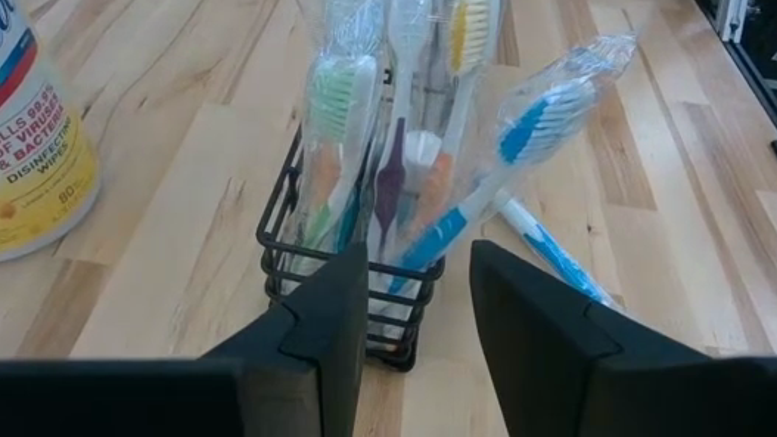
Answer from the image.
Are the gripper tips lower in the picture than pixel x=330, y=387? no
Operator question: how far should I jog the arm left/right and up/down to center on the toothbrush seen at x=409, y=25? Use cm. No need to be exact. left 0 centimetres and up 5 centimetres
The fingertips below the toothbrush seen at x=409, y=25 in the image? yes
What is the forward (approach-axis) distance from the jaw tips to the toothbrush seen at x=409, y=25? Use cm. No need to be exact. 6 centimetres
